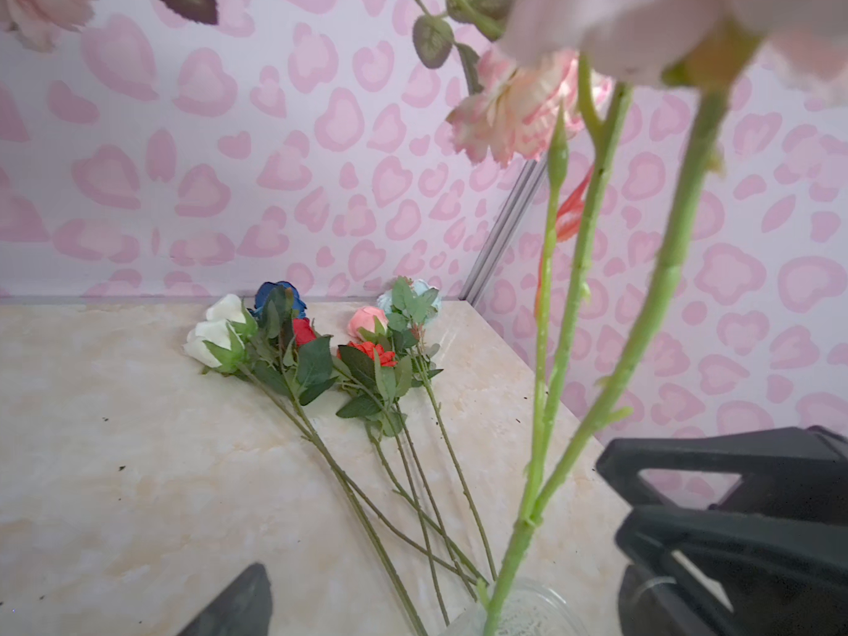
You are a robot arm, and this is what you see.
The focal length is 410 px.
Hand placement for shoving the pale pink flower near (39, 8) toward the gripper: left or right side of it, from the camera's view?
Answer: left
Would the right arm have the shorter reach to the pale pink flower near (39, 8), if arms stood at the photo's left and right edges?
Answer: no
